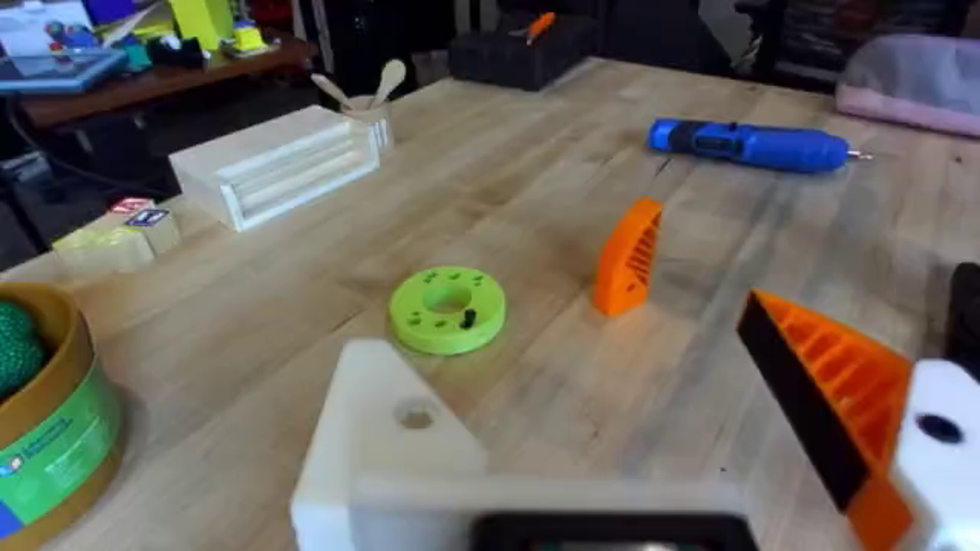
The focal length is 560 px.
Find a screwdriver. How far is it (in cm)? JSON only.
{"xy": [748, 144], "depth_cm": 61.6}
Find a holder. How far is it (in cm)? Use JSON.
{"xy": [372, 121], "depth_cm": 66.7}
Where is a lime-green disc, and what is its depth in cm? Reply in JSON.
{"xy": [446, 311], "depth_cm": 44.2}
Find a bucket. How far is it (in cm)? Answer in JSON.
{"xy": [45, 421], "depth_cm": 27.6}
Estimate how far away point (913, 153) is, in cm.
64.8
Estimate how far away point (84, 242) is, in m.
0.500
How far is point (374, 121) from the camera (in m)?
0.667
